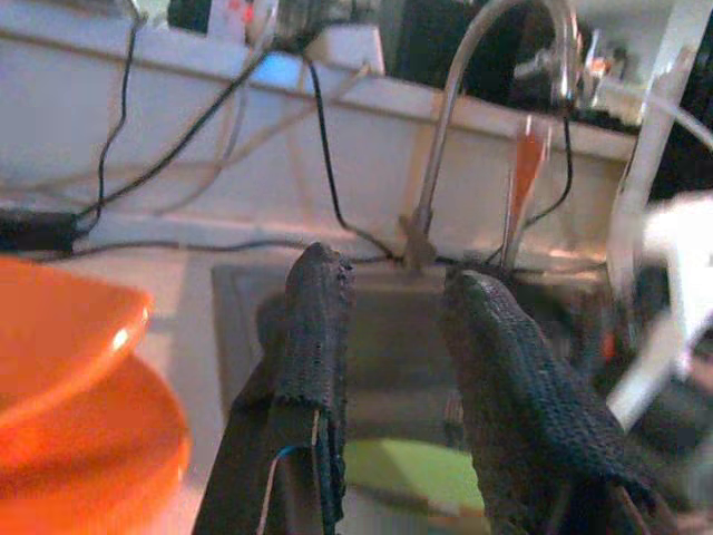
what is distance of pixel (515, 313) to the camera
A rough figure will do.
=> 79 mm.
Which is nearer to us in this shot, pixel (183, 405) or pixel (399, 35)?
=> Pixel (183, 405).
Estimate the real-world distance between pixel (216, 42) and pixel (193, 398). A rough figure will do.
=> 372 mm.
